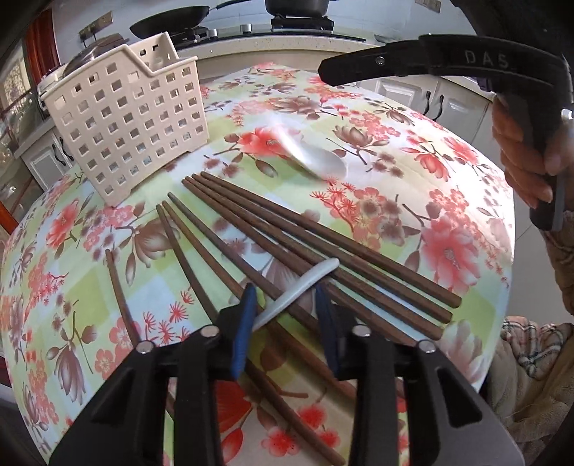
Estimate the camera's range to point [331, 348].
74 mm.
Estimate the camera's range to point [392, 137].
252 mm.
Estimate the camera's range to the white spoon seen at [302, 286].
135 mm.
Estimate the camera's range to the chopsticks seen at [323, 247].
155 mm.
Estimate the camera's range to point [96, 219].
176 mm.
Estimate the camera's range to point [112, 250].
155 mm.
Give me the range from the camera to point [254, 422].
93 mm.
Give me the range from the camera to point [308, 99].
313 mm.
